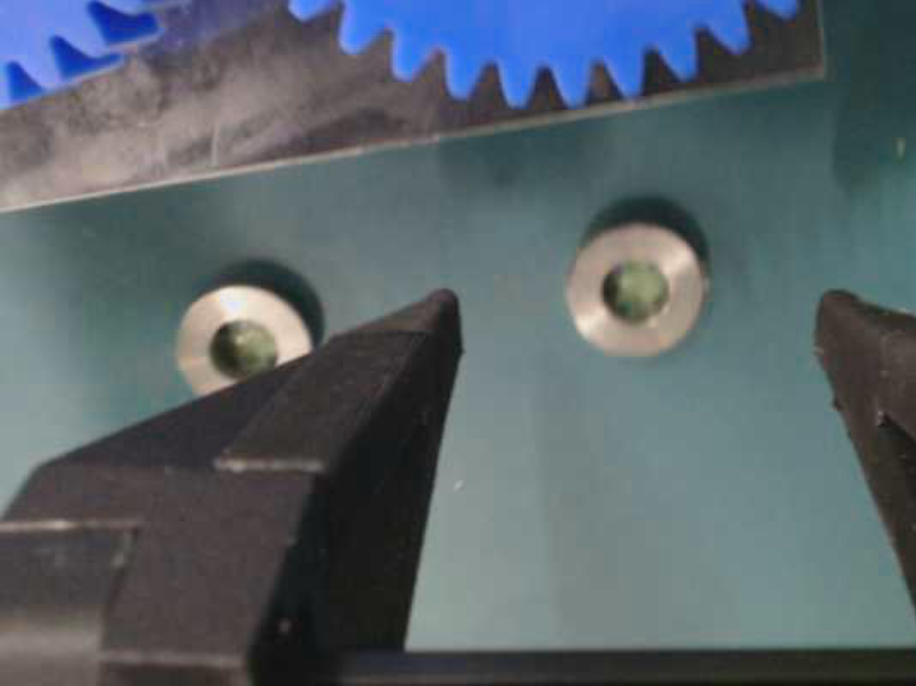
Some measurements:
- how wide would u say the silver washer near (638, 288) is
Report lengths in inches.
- about 1.0 inches
